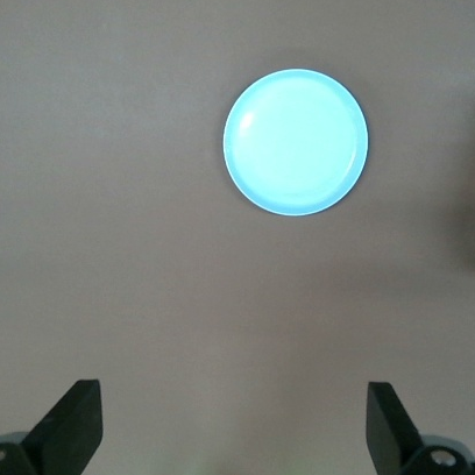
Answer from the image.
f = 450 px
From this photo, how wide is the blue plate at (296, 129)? 19 cm
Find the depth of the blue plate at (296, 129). 59 cm
